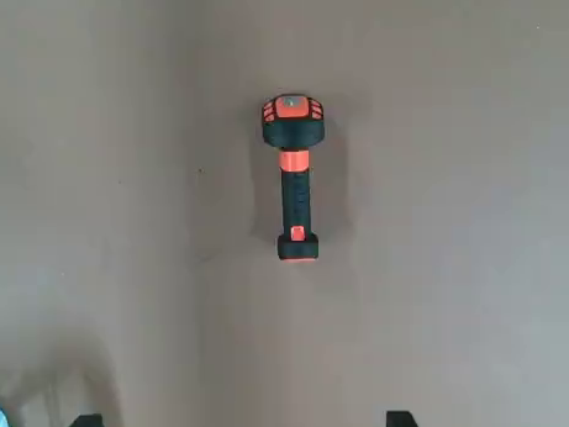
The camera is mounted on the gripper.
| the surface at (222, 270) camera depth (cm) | 61.1 |
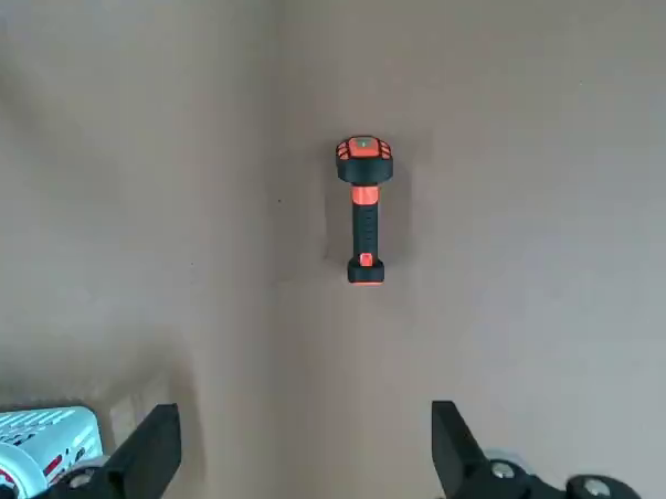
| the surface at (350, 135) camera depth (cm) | 59.1 |
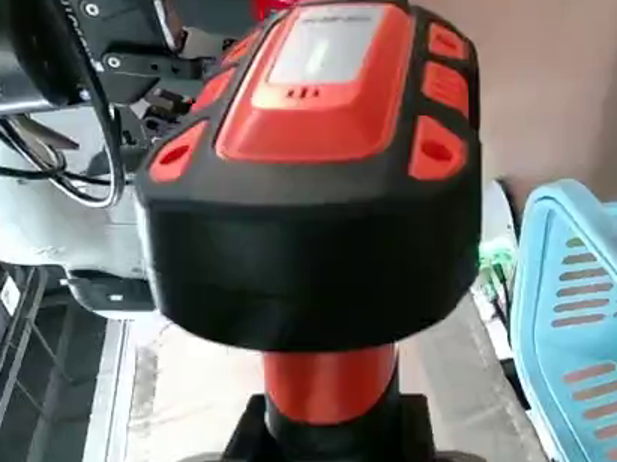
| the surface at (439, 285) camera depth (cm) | 10.4 |
